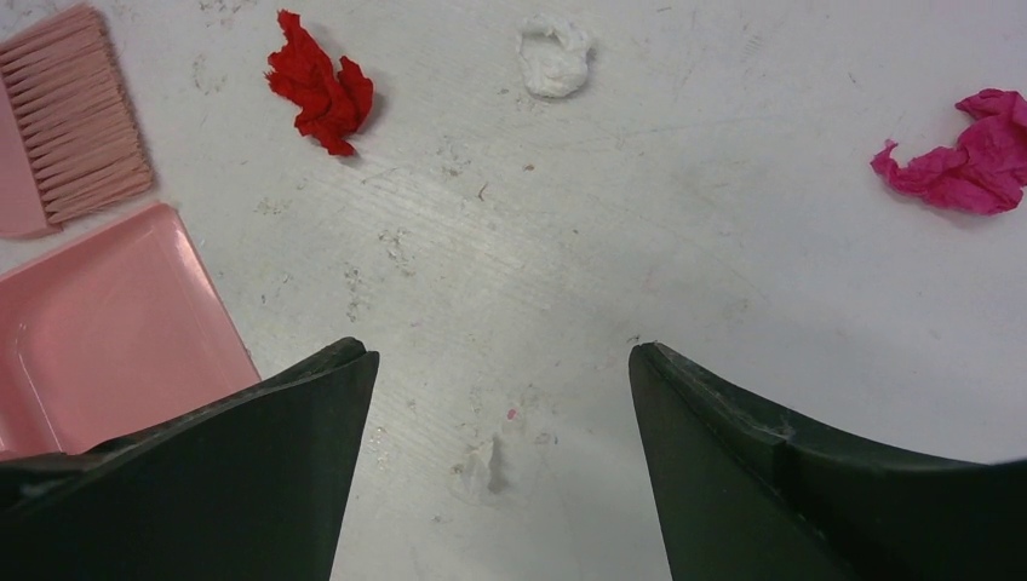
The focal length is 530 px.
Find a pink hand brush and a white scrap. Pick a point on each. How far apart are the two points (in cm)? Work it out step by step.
Pink hand brush: pixel (73, 156), depth ≈ 30.1 cm
White scrap: pixel (554, 61), depth ≈ 27.6 cm
Offset across the image ≈ 28.0 cm
Depth offset = 30.1 - 27.6 = 2.5 cm
Straight-line distance = √(offset across the image² + depth offset²) = √(28.0² + 2.5²) = 28.1 cm
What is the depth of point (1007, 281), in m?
0.26
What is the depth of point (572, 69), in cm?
27.4
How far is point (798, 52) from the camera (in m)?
0.28
